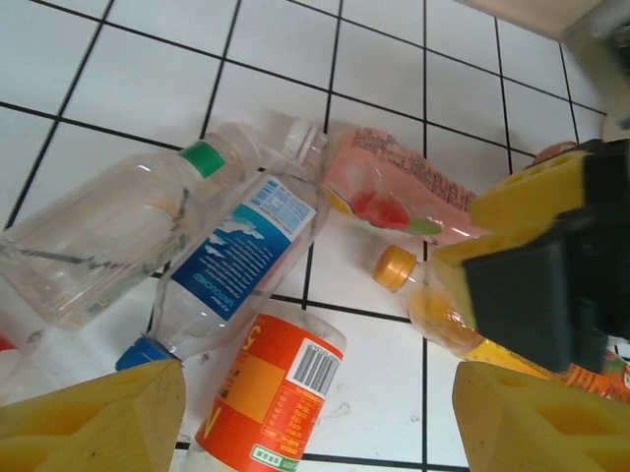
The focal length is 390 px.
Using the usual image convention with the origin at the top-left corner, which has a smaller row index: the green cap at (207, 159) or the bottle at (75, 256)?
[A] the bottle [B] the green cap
B
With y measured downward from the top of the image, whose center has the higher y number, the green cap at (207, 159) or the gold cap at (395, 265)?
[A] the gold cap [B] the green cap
A
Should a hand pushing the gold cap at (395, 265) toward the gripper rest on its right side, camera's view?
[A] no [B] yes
B
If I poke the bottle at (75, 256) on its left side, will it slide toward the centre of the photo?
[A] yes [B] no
A
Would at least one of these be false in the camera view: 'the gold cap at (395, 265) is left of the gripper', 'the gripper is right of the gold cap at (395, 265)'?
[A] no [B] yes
B
